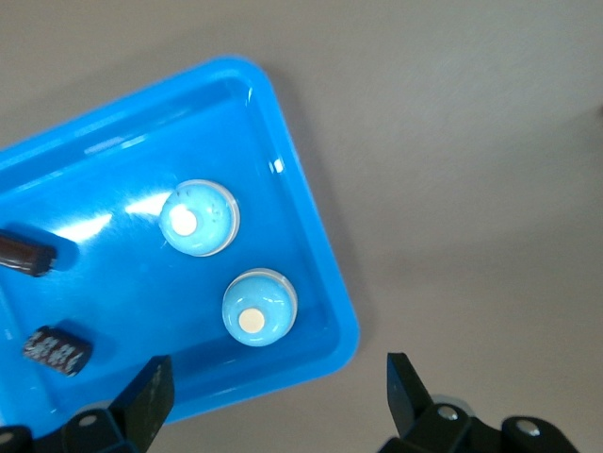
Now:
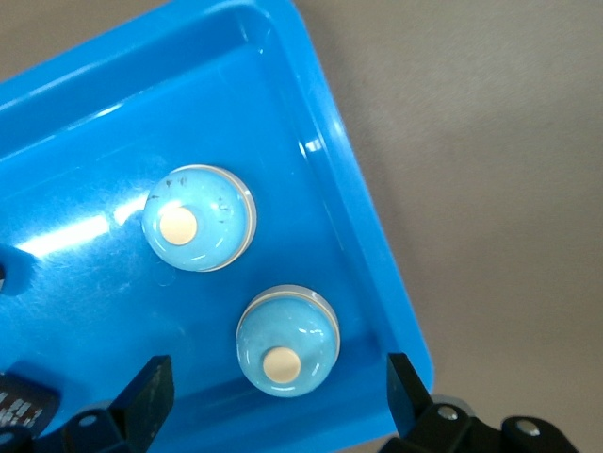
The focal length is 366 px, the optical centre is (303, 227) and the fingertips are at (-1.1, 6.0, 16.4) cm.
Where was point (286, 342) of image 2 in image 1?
[256, 306]
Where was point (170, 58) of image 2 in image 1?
[179, 107]
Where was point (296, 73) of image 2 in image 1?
[266, 121]
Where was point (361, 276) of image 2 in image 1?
[311, 263]
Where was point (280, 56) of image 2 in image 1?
[255, 109]
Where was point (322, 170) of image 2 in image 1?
[285, 187]
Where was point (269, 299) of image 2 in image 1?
[246, 277]
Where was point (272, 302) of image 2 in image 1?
[248, 279]
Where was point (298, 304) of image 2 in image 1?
[265, 280]
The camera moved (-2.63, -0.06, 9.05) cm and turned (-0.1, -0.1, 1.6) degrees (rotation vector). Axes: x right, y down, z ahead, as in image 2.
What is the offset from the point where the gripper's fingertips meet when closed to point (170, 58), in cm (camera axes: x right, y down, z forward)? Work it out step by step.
In image 1: (179, 107)
Lens distortion: small
Without the rotation = (179, 107) rotated by (0.1, 0.1, -1.6) degrees = (176, 110)
Disparity in y = 110 − 58 = 52 px
Pixels from centre = 110 − 227 = -117 px
Depth = (focal length × move down − pixels from centre × move ahead) ÷ disparity = (366 × (-0.06) − (-117) × 9.05) ÷ 52 = (-21.96 − (-1058.85)) ÷ 52 = 1036.89 ÷ 52 = 19.9 cm
Right of the camera = (x − centre x) × depth ÷ focal length = (170 − 303) × 19.9 ÷ 366 = -7.2 cm
Down from the camera = (y − centre y) × depth ÷ focal length = (58 − 227) × 19.9 ÷ 366 = -9.2 cm
Offset = (right, down, depth) − fingertips = (-7.2, -9.2, 19.9) − (-1.1, 6.0, 16.4) = (-6.1, -15.2, 3.5) cm
Between the fingers? no
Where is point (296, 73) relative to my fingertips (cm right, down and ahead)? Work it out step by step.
In image 1: (266, 121)
Lens distortion: small
Without the rotation = (266, 121) rotated by (0.1, 0.1, -1.6) degrees = (264, 121)
Disparity in y = 121 − 73 = 48 px
Pixels from centre = 121 − 227 = -106 px
Depth = (focal length × move down − pixels from centre × move ahead) ÷ disparity = (366 × (-0.06) − (-106) × 9.05) ÷ 48 = (-21.96 − (-959.3)) ÷ 48 = 937.34 ÷ 48 = 19.5 cm
Right of the camera = (x − centre x) × depth ÷ focal length = (296 − 303) × 19.5 ÷ 366 = -0.4 cm
Down from the camera = (y − centre y) × depth ÷ focal length = (73 − 227) × 19.5 ÷ 366 = -8.2 cm
Offset = (right, down, depth) − fingertips = (-0.4, -8.2, 19.5) − (-1.1, 6.0, 16.4) = (0.7, -14.2, 3.1) cm
Between the fingers? no
